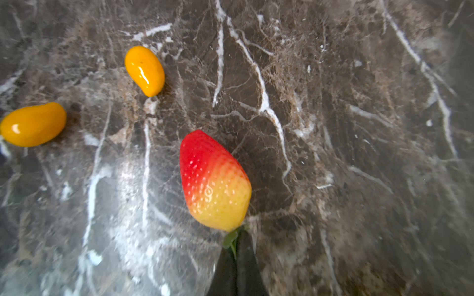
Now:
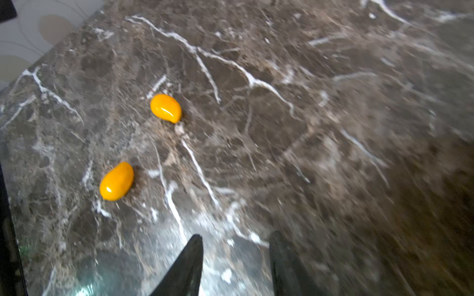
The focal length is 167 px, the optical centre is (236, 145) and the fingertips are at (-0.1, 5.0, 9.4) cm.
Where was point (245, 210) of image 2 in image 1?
[172, 254]
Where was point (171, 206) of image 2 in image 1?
[90, 194]
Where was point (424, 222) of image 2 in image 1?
out of view
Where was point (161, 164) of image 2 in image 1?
[105, 136]
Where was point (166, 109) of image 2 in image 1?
[144, 73]
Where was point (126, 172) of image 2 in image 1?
[53, 121]
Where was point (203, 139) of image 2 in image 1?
[171, 139]
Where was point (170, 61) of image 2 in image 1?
[186, 10]
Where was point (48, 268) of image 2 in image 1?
out of view
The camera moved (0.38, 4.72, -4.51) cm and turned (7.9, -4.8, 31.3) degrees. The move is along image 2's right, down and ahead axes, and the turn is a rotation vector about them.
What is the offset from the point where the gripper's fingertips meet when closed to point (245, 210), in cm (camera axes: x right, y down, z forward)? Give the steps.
Same point in image 1: (172, 254)
Lens distortion: small
Corrected for the turn = (172, 254) rotated by (-7.9, 4.8, -31.3) degrees = (259, 304)
Disparity in y = 304 − 210 = 94 px
Pixels from centre = 304 − 145 = 159 px
Depth = (focal length × move down − pixels from centre × move ahead) ÷ disparity = (167 × 4.72 − 159 × (-4.51)) ÷ 94 = (788.24 − (-717.09)) ÷ 94 = 1505.33 ÷ 94 = 16.0 cm
Right of the camera ≈ 0.9 cm
Down from the camera ≈ 5.8 cm
Offset = (right, down, depth) − fingertips = (0.9, 5.8, 16.0) − (-0.1, 5.0, 9.4) = (1.0, 0.8, 6.6) cm
If I closed now, would that point be between the fingertips? no
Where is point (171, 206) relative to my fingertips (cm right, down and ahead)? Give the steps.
Same point in image 1: (90, 194)
Lens distortion: small
Corrected for the turn = (90, 194) rotated by (-7.9, 4.8, -31.3) degrees = (154, 284)
Disparity in y = 284 − 206 = 78 px
Pixels from centre = 284 − 145 = 139 px
Depth = (focal length × move down − pixels from centre × move ahead) ÷ disparity = (167 × 4.72 − 139 × (-4.51)) ÷ 78 = (788.24 − (-626.89)) ÷ 78 = 1415.13 ÷ 78 = 18.1 cm
Right of the camera ≈ -7.1 cm
Down from the camera ≈ 6.2 cm
Offset = (right, down, depth) − fingertips = (-7.1, 6.2, 18.1) − (-0.1, 5.0, 9.4) = (-7.0, 1.2, 8.7) cm
If I closed now, would that point be between the fingertips? no
